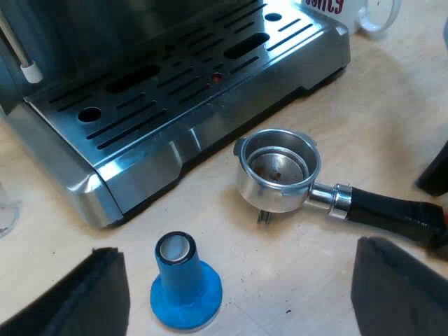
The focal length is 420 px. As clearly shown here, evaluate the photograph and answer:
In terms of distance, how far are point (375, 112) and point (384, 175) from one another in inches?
3.32

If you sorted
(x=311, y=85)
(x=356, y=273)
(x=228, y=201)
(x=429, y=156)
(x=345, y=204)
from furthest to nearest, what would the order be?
(x=311, y=85)
(x=429, y=156)
(x=228, y=201)
(x=345, y=204)
(x=356, y=273)

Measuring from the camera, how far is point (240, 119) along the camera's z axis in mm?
388

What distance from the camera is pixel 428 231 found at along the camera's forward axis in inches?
12.35

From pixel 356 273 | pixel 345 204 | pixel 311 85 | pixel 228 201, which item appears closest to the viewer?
pixel 356 273

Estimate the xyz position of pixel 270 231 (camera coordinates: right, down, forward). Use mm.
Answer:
(33, 43, 343)

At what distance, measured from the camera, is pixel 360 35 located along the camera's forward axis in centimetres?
52.7

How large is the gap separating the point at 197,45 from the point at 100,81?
0.333ft

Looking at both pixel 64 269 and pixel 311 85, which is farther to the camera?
pixel 311 85

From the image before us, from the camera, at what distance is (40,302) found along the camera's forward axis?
8.7 cm

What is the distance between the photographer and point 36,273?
32.5 cm

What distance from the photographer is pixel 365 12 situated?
51.2cm

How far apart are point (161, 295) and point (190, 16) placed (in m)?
0.30

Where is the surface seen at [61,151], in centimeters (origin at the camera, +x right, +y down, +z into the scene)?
(-13.1, -2.1, 33.2)

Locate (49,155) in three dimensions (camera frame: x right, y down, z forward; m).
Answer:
(-0.140, -0.018, 0.333)

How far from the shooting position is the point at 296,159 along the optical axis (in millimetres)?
329

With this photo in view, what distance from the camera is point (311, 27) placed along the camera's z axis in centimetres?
43.4

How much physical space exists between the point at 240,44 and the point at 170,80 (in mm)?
86

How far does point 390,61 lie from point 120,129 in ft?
1.06

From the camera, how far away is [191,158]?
39.8cm

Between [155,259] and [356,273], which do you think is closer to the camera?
[356,273]

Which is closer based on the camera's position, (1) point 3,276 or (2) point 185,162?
(1) point 3,276

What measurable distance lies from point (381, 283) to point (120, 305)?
0.07 m
